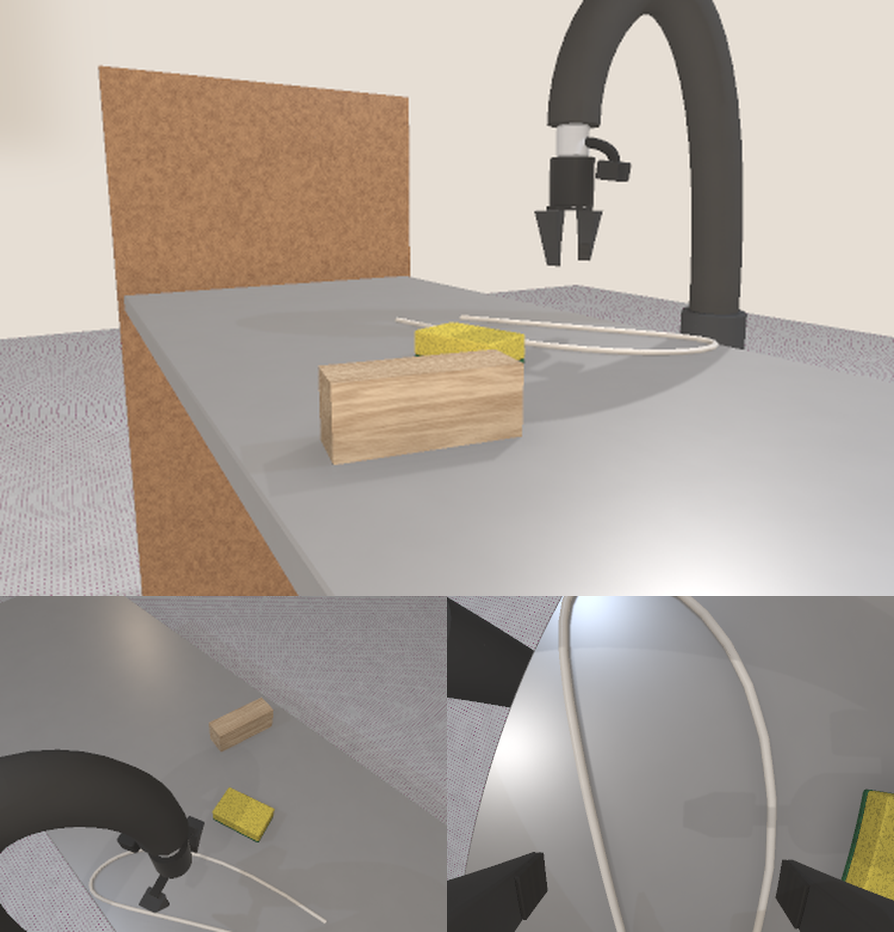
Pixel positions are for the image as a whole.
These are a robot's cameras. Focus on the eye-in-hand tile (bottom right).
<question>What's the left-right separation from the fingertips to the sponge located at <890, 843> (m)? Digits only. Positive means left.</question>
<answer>-0.168</answer>
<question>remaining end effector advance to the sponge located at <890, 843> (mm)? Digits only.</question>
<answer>66</answer>
